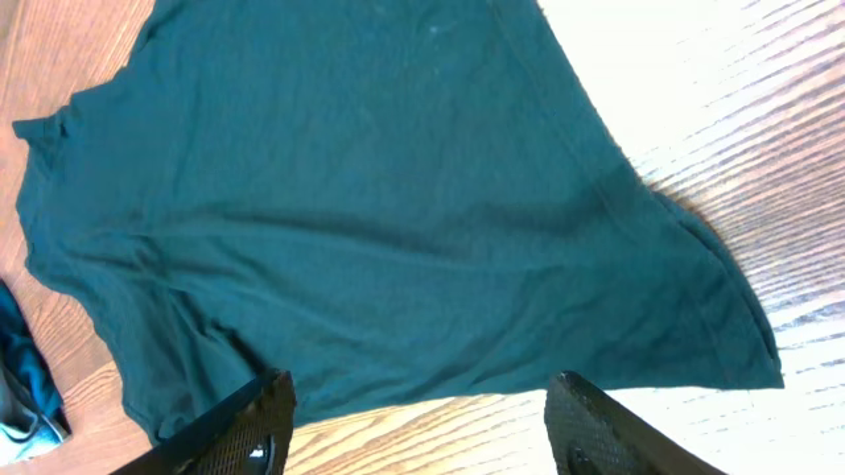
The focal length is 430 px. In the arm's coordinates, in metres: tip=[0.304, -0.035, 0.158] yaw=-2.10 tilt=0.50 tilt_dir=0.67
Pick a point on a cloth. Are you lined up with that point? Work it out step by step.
Cloth: at (336, 202)
Going straight down, the gripper lands at: (555, 231)
Offset right in the image ~ -0.155 m
Offset up in the image ~ 0.003 m
Image right, in the arm's axes = (cos(yaw), sin(yaw)) = (cos(-2.10), sin(-2.10)) = (-0.505, -0.863)
Image up, in the arm's axes = (-sin(yaw), cos(yaw)) = (0.863, -0.505)
Move = offset right * image right + offset up * image up = -0.155 * (-0.505, -0.863) + 0.003 * (0.863, -0.505) = (0.081, 0.132) m
New position = tip + move = (0.304, -0.035) + (0.081, 0.132) = (0.385, 0.097) m
Length of the move = sqrt(0.081**2 + 0.132**2) = 0.155 m
Lined up (within 0.02 m)? 0.155 >= 0.02, so no
